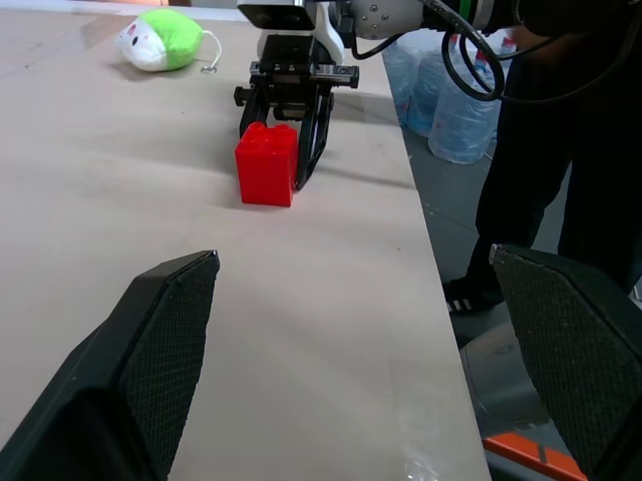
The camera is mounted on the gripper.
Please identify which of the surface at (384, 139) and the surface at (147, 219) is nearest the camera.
The surface at (147, 219)

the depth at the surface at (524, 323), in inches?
3.4 inches

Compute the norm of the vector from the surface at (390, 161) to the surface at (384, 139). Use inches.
1.4 inches

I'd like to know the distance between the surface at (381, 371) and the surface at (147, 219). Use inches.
6.3 inches

